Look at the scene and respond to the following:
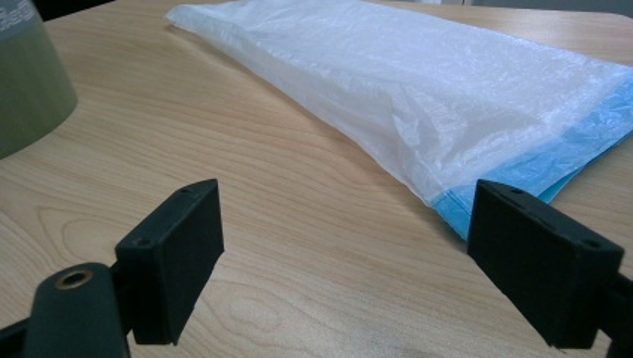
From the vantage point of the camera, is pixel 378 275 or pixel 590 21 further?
pixel 590 21

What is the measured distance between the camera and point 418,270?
6.02 inches

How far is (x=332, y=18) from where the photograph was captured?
0.44 meters

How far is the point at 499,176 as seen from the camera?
18.8cm

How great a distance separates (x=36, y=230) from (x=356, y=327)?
186 mm

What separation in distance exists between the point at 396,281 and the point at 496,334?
1.72 inches

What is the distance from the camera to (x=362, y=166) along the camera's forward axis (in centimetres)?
21.1

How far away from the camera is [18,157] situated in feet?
0.79

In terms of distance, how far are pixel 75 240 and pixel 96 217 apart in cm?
1.7

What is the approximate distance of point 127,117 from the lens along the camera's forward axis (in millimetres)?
276

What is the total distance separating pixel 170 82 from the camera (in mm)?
320

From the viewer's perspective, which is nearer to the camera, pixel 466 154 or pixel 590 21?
pixel 466 154

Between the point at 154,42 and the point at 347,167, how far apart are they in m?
0.34

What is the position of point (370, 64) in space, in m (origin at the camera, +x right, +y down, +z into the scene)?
(0.055, -0.113, 0.321)

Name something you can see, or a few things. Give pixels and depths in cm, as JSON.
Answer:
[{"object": "bag", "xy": [417, 82], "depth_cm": 28.5}]

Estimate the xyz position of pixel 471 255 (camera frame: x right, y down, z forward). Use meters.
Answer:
(0.047, 0.023, 0.097)

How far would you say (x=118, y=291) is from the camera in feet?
0.21

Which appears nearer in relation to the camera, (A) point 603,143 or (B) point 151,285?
(B) point 151,285
